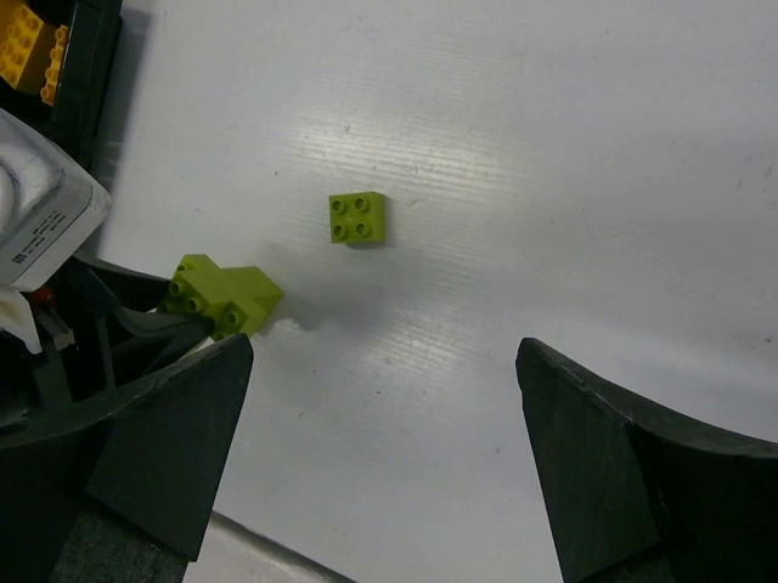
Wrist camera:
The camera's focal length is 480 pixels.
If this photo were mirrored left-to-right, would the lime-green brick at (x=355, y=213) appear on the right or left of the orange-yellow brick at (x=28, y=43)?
left
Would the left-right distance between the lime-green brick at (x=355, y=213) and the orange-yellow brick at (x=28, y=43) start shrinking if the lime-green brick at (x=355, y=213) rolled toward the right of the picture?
no
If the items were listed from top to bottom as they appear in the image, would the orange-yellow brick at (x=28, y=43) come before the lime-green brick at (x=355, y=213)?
yes
